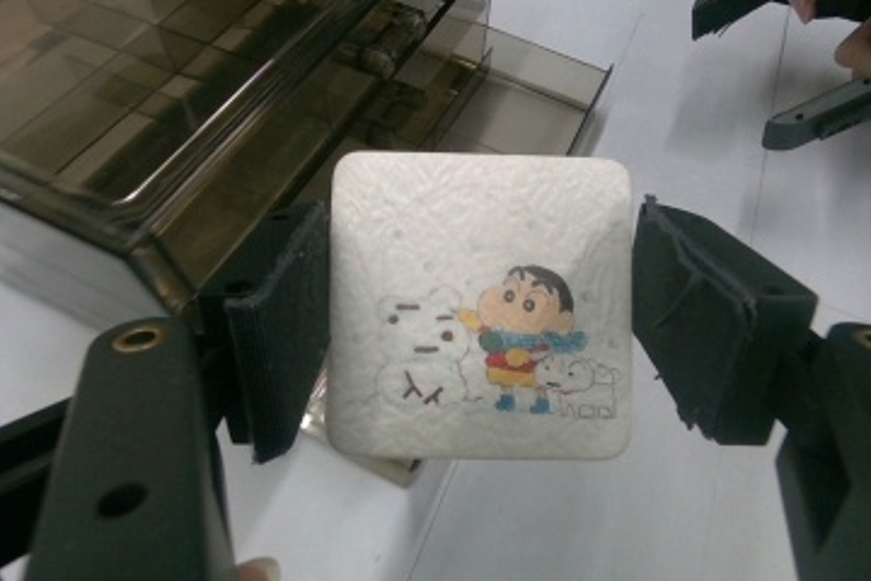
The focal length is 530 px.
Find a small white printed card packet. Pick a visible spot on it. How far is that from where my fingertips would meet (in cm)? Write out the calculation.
Where the fingertips would meet: at (468, 268), depth ≈ 10.8 cm
Small white printed card packet: at (477, 357), depth ≈ 9.0 cm
Forward = object depth - fingertip depth = 9.0 - 10.8 = -1.8 cm
Right of the fingertips ≈ 0.1 cm
Down from the fingertips ≈ 1.6 cm
Total distance = √(forward² + right² + down²) = √((-1.8)² + 0.1² + 1.6²) = 2.4 cm
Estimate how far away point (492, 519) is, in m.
0.186
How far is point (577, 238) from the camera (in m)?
0.092
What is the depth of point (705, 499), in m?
0.195
